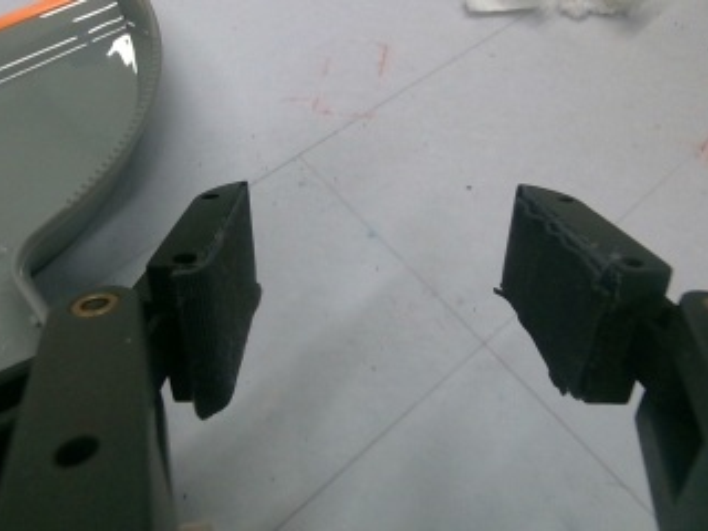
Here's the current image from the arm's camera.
Input: Let me know the depth of pixel (534,98).
Output: 19 centimetres.
Input: Tell me the distance between the camera and pixel (594,162).
Output: 18 centimetres.
Input: Hey, which is nearer the camera, pixel (127,310) or pixel (476,71)?
Output: Pixel (127,310).
Input: Say how far pixel (248,494) is from pixel (534,98).
Output: 17 centimetres.
Input: Is pixel (248,494) further away from the camera than pixel (370,251)? True or false?
Output: False.
Input: What's the range from the camera to pixel (111,78)?
Output: 19 centimetres.
Input: distance from pixel (370,251) to pixel (594,162)?
Output: 9 centimetres.
